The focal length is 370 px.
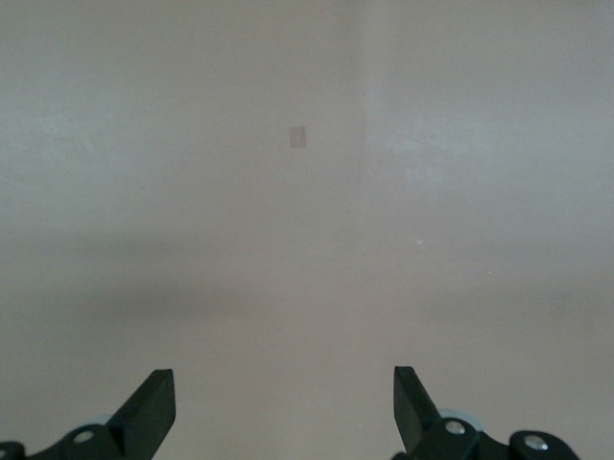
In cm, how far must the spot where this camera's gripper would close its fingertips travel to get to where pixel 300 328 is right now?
42.7

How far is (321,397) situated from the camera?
0.601 m

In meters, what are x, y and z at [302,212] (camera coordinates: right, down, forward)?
(-0.011, -0.033, 0.557)

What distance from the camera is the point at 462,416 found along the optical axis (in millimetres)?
623

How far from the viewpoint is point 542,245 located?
23.21 inches

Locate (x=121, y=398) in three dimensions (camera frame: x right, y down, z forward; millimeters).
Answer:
(-296, 257, 578)

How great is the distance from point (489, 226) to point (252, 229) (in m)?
0.367

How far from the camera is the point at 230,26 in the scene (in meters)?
0.513

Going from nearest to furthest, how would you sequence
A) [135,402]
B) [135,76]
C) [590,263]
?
[135,402] → [135,76] → [590,263]

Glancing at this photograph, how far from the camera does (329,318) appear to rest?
0.583m

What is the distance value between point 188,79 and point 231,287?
1.005ft

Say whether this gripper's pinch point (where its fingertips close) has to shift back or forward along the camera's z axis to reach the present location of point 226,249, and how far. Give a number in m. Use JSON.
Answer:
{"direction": "forward", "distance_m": 0.393}

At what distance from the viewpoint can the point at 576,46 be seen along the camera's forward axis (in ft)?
1.802

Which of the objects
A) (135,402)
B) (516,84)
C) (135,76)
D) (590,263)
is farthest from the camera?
(590,263)

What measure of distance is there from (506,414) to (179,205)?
636 mm

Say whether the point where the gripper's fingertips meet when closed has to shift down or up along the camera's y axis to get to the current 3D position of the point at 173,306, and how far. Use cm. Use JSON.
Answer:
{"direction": "down", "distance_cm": 4.7}

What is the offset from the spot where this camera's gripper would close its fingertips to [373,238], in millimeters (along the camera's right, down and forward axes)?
(108, -56, 405)

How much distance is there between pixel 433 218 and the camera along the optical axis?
0.571 meters

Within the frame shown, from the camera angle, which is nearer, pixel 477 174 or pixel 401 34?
pixel 401 34

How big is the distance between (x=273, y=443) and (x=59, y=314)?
391mm

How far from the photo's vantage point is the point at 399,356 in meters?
0.600

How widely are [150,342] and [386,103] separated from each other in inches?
19.93

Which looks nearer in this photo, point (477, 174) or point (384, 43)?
point (384, 43)

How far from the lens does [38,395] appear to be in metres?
0.567

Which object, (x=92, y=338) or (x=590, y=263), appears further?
(x=590, y=263)

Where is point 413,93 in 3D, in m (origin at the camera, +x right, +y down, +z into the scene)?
(0.152, -0.207, 0.543)

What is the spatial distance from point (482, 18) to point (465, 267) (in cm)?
37.0
